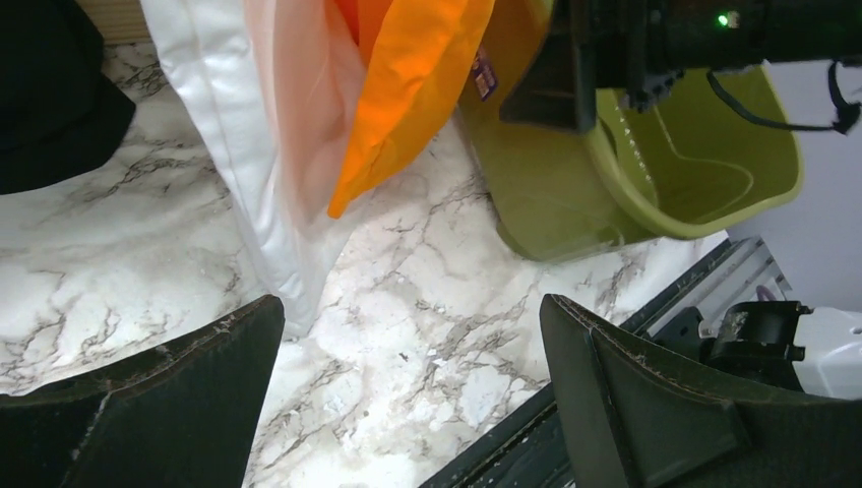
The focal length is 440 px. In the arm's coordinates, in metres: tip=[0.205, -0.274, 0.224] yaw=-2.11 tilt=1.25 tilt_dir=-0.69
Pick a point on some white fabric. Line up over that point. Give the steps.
White fabric: at (258, 56)
Spot straight below the gripper: (300, 361)
Gap right in the picture ≈ -0.060 m
Gap up in the picture ≈ 0.098 m
Picture right, in the arm's axes = (cos(yaw), sin(yaw)) = (cos(-2.11), sin(-2.11)) = (-0.513, -0.858)
Picture up, in the arm's axes = (-sin(yaw), cos(yaw)) = (0.858, -0.513)
Move = gap right × picture right + gap up × picture up = -0.060 × (-0.513, -0.858) + 0.098 × (0.858, -0.513) = (0.115, 0.001) m
New position = tip + move = (0.205, -0.274) + (0.115, 0.001) = (0.320, -0.273) m
Length of the move = √(0.115² + 0.001²) = 0.115 m
Already lined up (within 0.02 m)? 0.115 ≥ 0.02, so no
